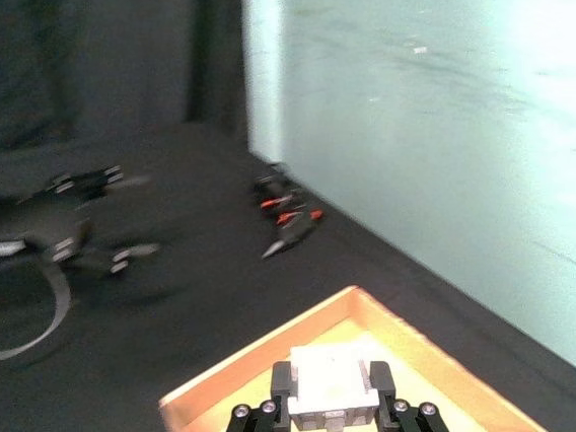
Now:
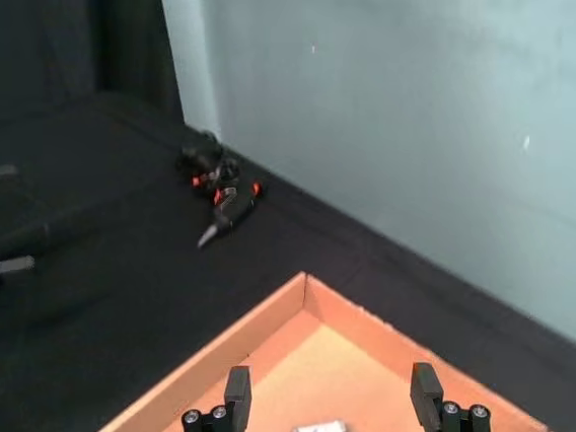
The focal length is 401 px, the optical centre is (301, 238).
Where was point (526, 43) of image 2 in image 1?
[567, 110]
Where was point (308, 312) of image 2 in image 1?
[355, 319]
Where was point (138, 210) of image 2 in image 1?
[217, 223]
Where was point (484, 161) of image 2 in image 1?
[523, 211]
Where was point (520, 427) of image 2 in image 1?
[525, 431]
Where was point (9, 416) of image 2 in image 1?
[119, 365]
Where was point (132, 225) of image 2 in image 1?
[212, 234]
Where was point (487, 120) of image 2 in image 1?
[528, 174]
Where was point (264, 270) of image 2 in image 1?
[318, 282]
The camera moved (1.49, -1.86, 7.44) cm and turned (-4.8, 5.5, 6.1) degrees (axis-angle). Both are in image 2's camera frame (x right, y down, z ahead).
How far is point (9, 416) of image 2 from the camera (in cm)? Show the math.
Match in image 1: (119, 365)
Lens distortion: small
Corrected for the turn = (119, 365) rotated by (4.8, -5.5, -6.1) degrees = (89, 355)
Disparity in x = 89 - 9 = 80 px
Pixels from centre = 89 - 301 = -212 px
Depth = (focal length * move right - pixels from centre * move ahead) / disparity = (401 * 1.49 - (-212) * 7.44) / 80 = (597.49 - (-1577.28)) / 80 = 2174.77 / 80 = 27.2 cm
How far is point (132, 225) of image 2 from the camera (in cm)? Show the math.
Match in image 1: (212, 234)
Lens distortion: small
Corrected for the turn = (212, 234) rotated by (4.8, -5.5, -6.1) degrees = (169, 212)
Disparity in x = 169 - 132 = 37 px
Pixels from centre = 169 - 301 = -132 px
Depth = (focal length * move right - pixels from centre * move ahead) / disparity = (401 * 1.49 - (-132) * 7.44) / 37 = (597.49 - (-982.08)) / 37 = 1579.57 / 37 = 42.7 cm
